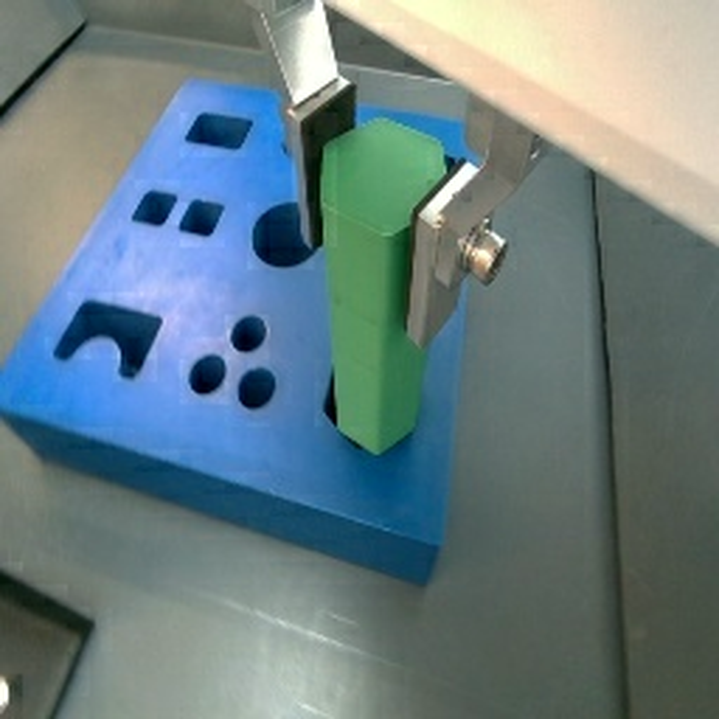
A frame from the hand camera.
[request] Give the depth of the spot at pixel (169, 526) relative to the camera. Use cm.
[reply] It's about 23.9 centimetres away.
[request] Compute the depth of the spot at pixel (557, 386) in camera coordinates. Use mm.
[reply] Estimated at 275 millimetres.
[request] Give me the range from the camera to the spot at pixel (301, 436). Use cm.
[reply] About 20.6 centimetres from the camera.
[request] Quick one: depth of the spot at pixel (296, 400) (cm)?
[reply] It's 21.5 centimetres away.
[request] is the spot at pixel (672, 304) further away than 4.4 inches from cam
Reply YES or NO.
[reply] YES
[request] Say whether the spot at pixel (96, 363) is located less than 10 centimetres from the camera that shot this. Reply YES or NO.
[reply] NO
